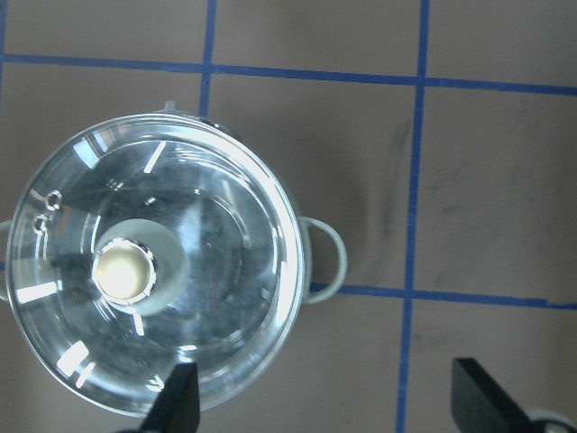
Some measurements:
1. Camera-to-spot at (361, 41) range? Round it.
48 centimetres
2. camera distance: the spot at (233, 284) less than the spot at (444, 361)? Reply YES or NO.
YES
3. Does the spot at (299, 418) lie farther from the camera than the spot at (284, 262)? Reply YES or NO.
YES
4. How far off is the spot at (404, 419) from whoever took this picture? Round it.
47 centimetres
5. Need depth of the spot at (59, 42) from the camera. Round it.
48 centimetres
